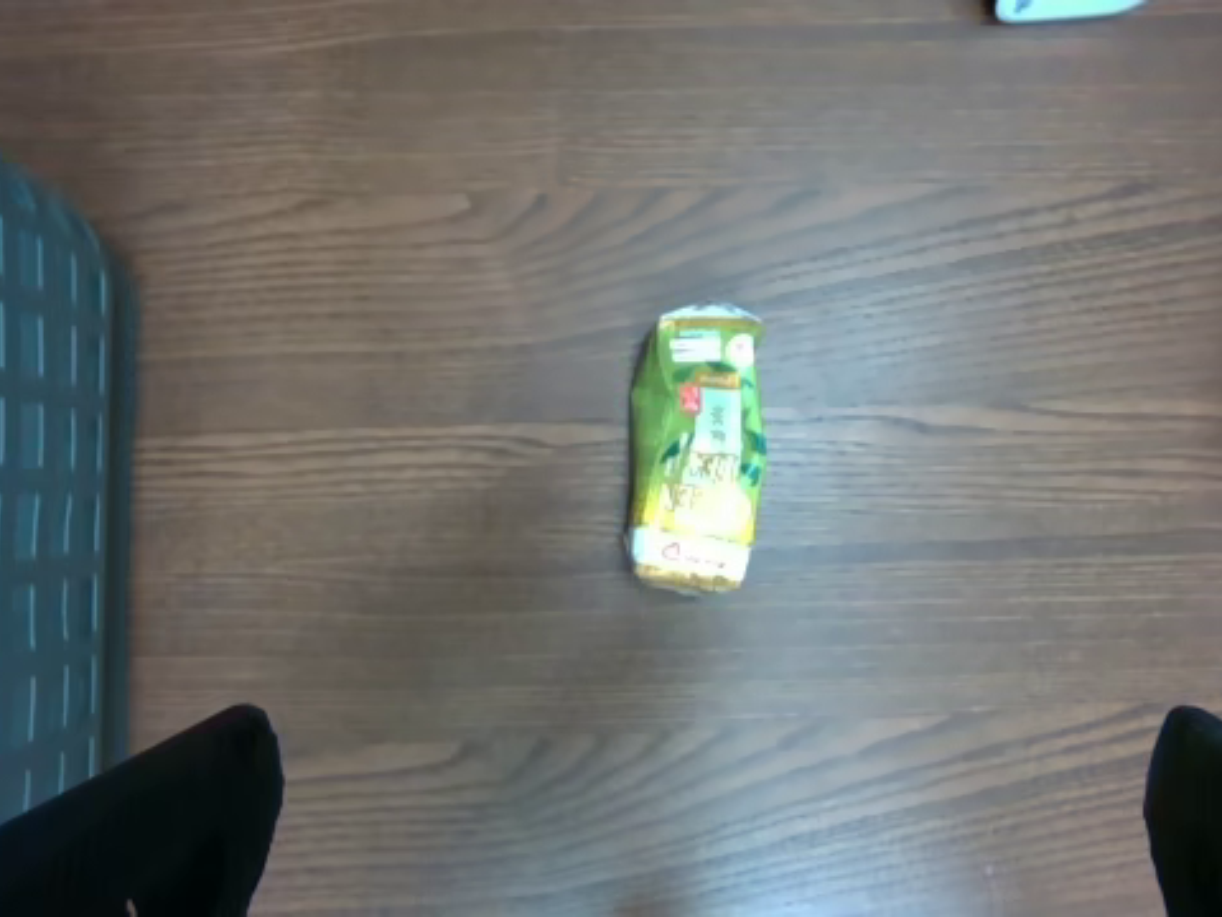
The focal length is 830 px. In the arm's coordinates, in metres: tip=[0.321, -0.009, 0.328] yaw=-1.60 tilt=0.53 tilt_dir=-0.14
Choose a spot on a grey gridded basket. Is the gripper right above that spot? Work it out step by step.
Grey gridded basket: pixel (8, 304)
Going straight down, the gripper lands at: (653, 575)
Error right in the image ≈ -0.261 m
Error up in the image ≈ 0.109 m
Image right, in the arm's axes = (cos(yaw), sin(yaw)) = (cos(-1.60), sin(-1.60)) = (-0.029, -1.000)
Image up, in the arm's axes = (-sin(yaw), cos(yaw)) = (1.000, -0.029)
Move = error right × image right + error up × image up = -0.261 × (-0.029, -1.000) + 0.109 × (1.000, -0.029) = (0.117, 0.258) m
Target = tip + move = (0.321, -0.009) + (0.117, 0.258) = (0.438, 0.249) m
Length of the move = √(0.117² + 0.258²) = 0.283 m
Lined up (within 0.02 m)? 0.283 ≥ 0.02, so no
